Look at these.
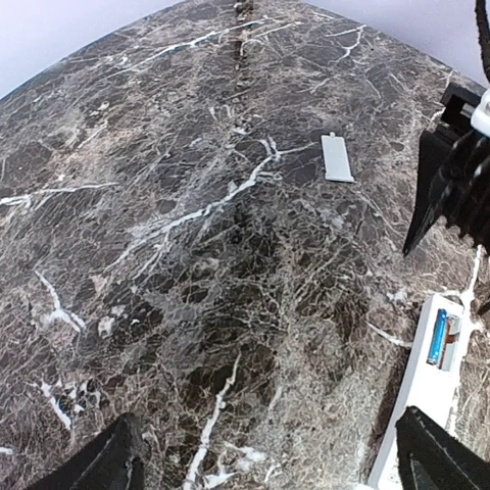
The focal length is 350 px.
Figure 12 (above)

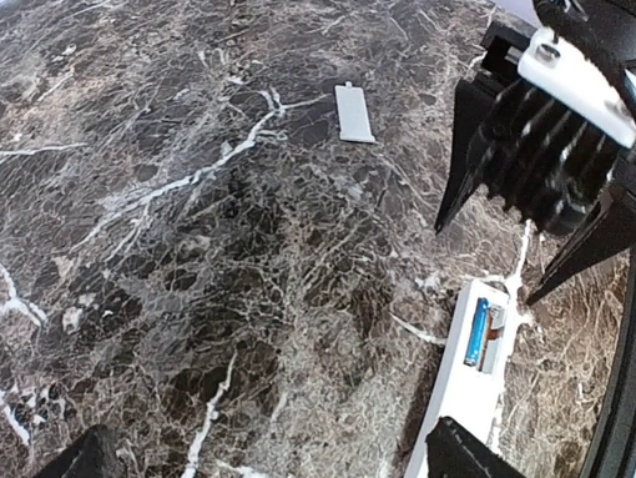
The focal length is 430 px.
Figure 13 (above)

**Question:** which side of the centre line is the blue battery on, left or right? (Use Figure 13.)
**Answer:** right

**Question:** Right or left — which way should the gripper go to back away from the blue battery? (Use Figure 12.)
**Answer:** left

